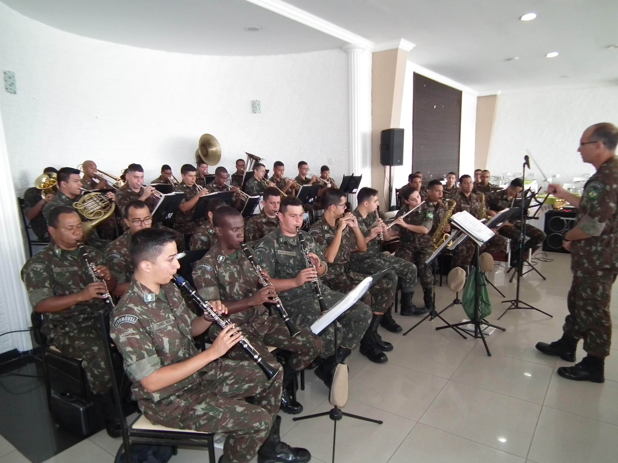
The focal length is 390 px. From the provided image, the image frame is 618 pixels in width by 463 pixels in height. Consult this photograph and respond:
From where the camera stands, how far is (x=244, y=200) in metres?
6.39

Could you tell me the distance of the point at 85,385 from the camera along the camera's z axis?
2.50 meters

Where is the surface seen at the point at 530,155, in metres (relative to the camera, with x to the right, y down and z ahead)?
(7.22, -2.47, 12.57)

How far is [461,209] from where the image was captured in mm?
5879

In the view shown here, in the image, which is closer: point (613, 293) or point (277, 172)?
point (613, 293)

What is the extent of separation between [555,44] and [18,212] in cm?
902

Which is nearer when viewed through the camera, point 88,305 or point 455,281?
point 88,305

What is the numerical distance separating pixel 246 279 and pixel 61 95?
5.11m

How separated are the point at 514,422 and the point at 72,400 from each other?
297cm

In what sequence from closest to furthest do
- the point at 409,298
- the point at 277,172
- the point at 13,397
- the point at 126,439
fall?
the point at 126,439
the point at 13,397
the point at 409,298
the point at 277,172

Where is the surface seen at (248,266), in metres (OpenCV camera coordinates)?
(-0.44, 0.26, 2.79)

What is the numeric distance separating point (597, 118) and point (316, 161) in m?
9.80

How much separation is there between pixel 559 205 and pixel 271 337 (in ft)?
22.3

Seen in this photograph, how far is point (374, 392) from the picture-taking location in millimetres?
2980

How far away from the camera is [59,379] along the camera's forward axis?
2.68 meters

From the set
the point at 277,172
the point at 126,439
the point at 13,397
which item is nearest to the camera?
the point at 126,439

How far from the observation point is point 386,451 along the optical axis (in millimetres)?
2367

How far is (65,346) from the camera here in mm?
2592

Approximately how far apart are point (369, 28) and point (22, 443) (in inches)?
262

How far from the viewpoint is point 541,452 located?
2332 mm

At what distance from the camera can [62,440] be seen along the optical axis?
2.57 m

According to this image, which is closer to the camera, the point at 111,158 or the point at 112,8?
the point at 112,8

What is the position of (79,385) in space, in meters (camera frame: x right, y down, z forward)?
(-1.50, 1.01, 2.52)
